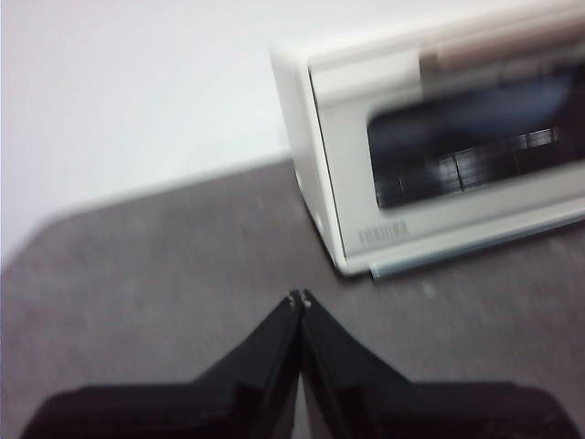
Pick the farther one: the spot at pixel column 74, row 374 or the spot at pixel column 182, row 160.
The spot at pixel column 182, row 160
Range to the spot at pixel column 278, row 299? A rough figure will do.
38 centimeters
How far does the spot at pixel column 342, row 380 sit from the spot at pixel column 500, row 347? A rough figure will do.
25 centimeters
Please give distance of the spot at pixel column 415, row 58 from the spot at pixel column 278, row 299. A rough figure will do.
23 centimeters
